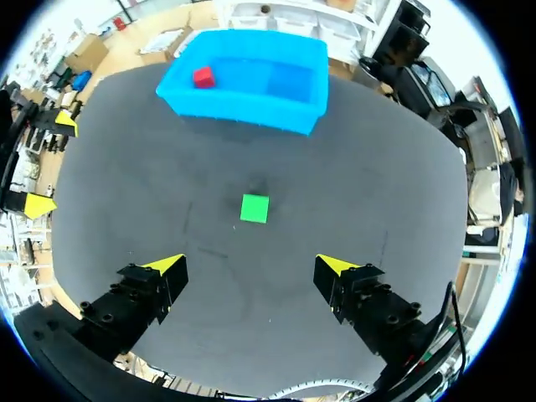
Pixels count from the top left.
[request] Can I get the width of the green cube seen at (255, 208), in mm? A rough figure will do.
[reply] 29
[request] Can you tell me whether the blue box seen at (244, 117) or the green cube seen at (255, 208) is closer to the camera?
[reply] green cube
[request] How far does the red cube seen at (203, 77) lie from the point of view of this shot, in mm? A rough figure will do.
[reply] 227
